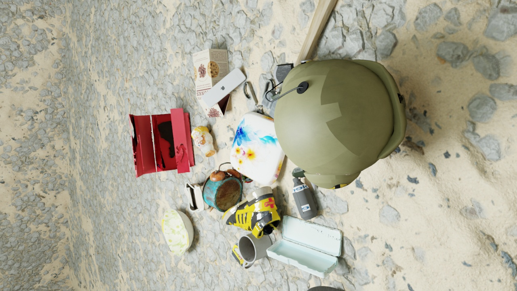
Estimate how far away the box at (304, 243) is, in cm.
95.4
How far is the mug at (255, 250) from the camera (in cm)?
111.3
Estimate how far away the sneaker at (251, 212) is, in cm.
108.5
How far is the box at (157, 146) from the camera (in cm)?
126.8
